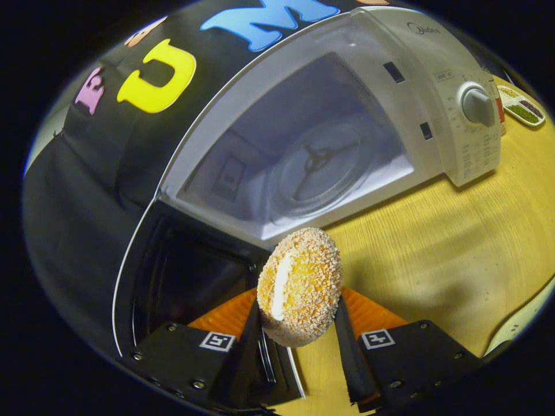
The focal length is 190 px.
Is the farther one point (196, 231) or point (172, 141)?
point (172, 141)

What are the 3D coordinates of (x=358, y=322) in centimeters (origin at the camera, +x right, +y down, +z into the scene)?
(4.4, 7.4, 7.9)

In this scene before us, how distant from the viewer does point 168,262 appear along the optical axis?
20.1 centimetres

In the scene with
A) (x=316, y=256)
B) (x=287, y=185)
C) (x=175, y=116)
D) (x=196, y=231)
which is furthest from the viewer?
(x=175, y=116)

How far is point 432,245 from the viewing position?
0.150m

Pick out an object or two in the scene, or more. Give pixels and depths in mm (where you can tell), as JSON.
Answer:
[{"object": "wooden table", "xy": [446, 243], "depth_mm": 138}, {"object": "glass turntable", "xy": [324, 167]}, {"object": "white microwave", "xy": [446, 75]}, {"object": "round crumb-coated bun", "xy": [300, 285], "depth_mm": 105}]

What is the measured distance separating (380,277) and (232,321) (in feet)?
0.580

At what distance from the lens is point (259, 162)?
0.436m

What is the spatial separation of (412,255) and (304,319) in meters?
0.155

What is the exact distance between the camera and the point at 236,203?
0.325 meters

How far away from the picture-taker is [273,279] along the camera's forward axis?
0.115 meters

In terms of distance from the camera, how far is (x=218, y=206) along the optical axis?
0.285 metres

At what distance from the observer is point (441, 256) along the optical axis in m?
0.135

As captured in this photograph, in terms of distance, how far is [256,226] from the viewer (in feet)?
1.042

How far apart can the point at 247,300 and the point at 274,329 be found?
1.24 inches

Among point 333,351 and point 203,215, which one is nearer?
point 333,351

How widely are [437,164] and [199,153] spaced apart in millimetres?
274

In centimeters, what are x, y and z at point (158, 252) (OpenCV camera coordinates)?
(-15.4, 6.2, 19.6)
